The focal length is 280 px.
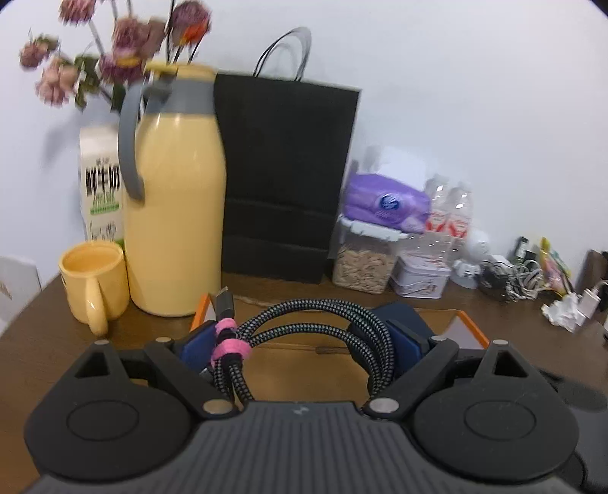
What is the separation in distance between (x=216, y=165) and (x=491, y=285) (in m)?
0.65

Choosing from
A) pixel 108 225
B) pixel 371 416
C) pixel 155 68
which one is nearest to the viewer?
pixel 371 416

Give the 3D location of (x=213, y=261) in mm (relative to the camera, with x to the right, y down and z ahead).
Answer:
(-117, 10, 363)

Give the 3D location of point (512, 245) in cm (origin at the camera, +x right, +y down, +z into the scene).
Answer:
(57.6, -2.4, 62.4)

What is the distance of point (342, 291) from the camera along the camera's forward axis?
481mm

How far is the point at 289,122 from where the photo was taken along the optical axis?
38.8cm

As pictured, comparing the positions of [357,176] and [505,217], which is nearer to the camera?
[357,176]

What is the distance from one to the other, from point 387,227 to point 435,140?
25.1 cm

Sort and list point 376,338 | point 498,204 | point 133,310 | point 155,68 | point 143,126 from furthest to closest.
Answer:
1. point 498,204
2. point 133,310
3. point 143,126
4. point 155,68
5. point 376,338

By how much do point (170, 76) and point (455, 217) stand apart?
0.56 m

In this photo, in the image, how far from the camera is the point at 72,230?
1.745 feet

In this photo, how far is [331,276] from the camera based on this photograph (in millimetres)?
515

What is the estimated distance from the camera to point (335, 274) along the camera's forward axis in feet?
1.59

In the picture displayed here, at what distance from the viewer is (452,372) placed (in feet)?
0.27

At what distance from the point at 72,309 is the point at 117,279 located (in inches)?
3.40

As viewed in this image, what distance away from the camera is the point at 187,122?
0.880 feet

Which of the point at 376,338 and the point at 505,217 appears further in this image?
the point at 505,217

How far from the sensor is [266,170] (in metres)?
0.42

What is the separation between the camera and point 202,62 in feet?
1.37

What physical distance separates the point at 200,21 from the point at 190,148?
6.60 inches

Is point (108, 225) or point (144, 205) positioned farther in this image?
point (108, 225)

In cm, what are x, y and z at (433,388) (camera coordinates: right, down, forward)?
(3.8, 3.9, 7.0)

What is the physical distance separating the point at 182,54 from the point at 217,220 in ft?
0.89
